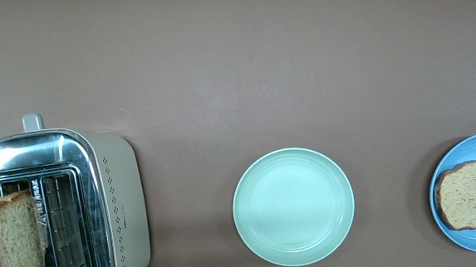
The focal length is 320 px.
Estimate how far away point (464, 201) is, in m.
0.522
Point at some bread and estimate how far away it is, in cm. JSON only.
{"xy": [11, 247], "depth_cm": 36.7}
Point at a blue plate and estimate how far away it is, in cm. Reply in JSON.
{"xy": [465, 152], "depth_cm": 52.4}
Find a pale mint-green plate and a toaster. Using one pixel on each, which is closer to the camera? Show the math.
Pale mint-green plate: pixel (293, 197), depth ≈ 54.5 cm
Toaster: pixel (81, 177), depth ≈ 38.1 cm
Comparison: 38.1 < 54.5
Answer: toaster
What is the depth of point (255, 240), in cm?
54.9
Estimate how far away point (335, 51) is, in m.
0.526
